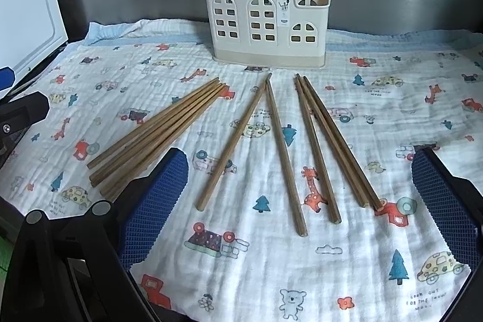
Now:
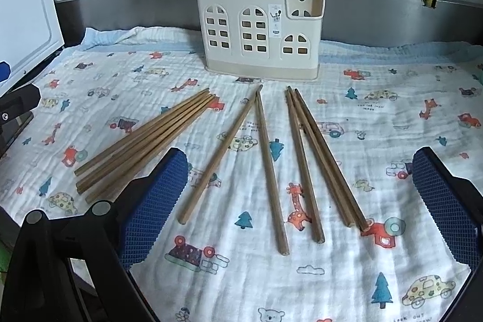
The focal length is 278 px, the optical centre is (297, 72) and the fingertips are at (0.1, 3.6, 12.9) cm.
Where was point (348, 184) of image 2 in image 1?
[360, 167]
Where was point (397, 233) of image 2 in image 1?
[409, 212]
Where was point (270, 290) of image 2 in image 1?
[290, 271]
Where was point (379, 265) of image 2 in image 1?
[394, 243]
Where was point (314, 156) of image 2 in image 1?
[326, 140]
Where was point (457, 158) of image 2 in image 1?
[463, 141]
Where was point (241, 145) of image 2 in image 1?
[254, 132]
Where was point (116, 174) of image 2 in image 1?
[130, 165]
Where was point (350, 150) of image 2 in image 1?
[360, 134]
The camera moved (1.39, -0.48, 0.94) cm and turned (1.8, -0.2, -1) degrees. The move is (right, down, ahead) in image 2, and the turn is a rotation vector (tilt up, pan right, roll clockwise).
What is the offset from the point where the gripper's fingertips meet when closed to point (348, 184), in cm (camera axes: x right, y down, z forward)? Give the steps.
Same point in image 1: (360, 167)
Lens distortion: small
Corrected for the turn = (360, 167) rotated by (-1.8, 0.2, 1) degrees = (360, 178)
Shift in x = 360 − 348 = 12 px
Pixels from centre = 360 − 297 = 63 px
Depth = (focal length × move right − pixels from centre × move ahead) ÷ shift = (278 × 1.39 − 63 × 0.94) ÷ 12 = (386.42 − 59.22) ÷ 12 = 327.2 ÷ 12 = 27.3 cm
Right of the camera ≈ 5.4 cm
Down from the camera ≈ 11.8 cm
Offset = (right, down, depth) − fingertips = (5.4, 11.8, 27.3) − (0.1, 3.6, 12.9) = (5.3, 8.2, 14.4) cm
Would the fingertips close on that exact spot? no
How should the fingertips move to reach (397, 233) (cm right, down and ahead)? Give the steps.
Same point in image 1: (409, 212)
Lens distortion: too large to triangulate
Estimated depth ≈ 21.4 cm
Right of the camera ≈ 9.3 cm
Down from the camera ≈ 14.9 cm
Offset = (right, down, depth) − fingertips = (9.3, 14.9, 21.4) − (0.1, 3.6, 12.9) = (9.2, 11.3, 8.5) cm
Would the fingertips close on that exact spot? no
